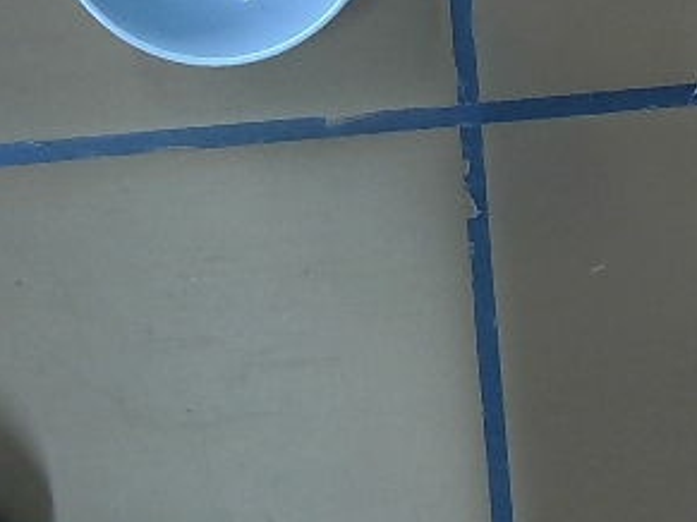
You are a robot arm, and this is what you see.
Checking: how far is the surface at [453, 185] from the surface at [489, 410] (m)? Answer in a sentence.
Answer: The surface at [453, 185] and the surface at [489, 410] sit about 0.104 meters from each other.
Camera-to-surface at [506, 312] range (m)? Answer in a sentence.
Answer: From where the picture was taken, the surface at [506, 312] is about 0.503 meters away.
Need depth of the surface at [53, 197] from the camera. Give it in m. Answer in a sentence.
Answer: Looking through the camera, the surface at [53, 197] is about 0.513 meters away.
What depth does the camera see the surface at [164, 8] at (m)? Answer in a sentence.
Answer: The z-distance from the camera to the surface at [164, 8] is 0.470 meters.
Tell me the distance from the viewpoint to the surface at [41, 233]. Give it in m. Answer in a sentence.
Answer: The camera is separated from the surface at [41, 233] by 0.516 meters.
